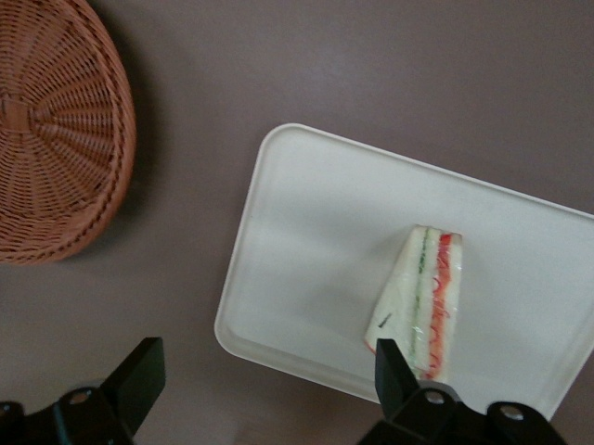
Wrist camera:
How far is the surface at 94,348 from me, looking through this camera? No need to be exact.

About 0.44 metres.

How far is the surface at 167,205 from me, looking through this camera? No need to be exact.

About 0.39 metres.

How far is the surface at 523,325 from me, looking through this camera? No need to be exact.

About 0.37 metres.

How far is the surface at 32,346 from me, looking through this camera? No need to be exact.

About 0.46 metres.

How far is the surface at 55,142 from me, looking through this camera? No need to be exact.

About 0.37 metres.

